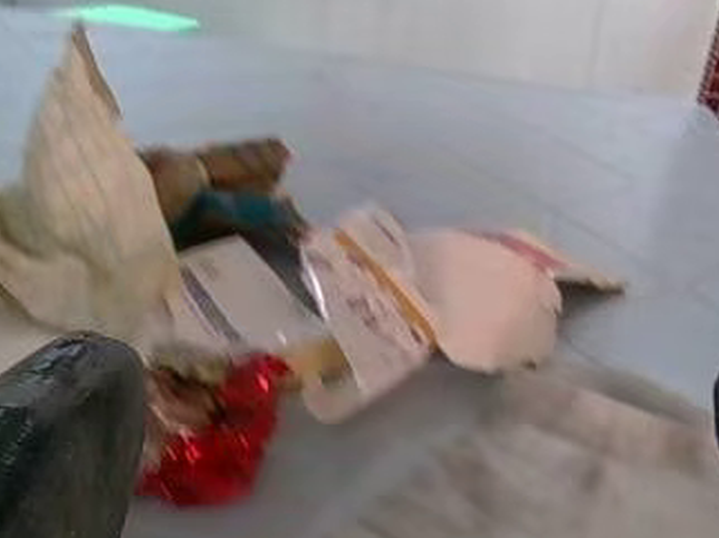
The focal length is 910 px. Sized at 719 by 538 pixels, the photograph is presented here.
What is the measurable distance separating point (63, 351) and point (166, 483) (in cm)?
19.1

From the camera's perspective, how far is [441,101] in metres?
0.84

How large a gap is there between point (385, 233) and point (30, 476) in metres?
0.30

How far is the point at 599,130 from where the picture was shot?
0.80 m

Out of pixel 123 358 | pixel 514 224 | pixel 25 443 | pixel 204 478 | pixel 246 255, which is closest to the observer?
pixel 25 443

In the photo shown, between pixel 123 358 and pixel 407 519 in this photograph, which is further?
pixel 407 519

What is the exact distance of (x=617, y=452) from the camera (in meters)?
0.33

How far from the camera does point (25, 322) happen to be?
1.153ft

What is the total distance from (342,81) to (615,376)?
533 millimetres

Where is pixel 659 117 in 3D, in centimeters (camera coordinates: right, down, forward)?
(28.6, -14.4, 86.7)

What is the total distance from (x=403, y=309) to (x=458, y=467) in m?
0.06

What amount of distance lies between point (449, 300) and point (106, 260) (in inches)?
5.54

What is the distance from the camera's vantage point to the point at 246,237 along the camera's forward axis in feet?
1.42

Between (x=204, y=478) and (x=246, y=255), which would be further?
(x=246, y=255)

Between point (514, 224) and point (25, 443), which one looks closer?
point (25, 443)

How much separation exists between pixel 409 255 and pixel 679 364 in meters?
0.14

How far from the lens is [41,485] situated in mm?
70

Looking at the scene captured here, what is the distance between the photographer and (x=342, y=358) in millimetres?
339

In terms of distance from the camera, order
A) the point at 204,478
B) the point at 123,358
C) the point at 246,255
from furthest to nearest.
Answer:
the point at 246,255 → the point at 204,478 → the point at 123,358

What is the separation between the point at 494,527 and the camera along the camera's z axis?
0.944 feet

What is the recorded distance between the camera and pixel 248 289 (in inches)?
15.52

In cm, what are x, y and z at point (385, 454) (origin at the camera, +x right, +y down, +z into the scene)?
(0.9, 6.6, 31.7)

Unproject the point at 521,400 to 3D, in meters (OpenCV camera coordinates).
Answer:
(0.063, 0.052, 0.350)
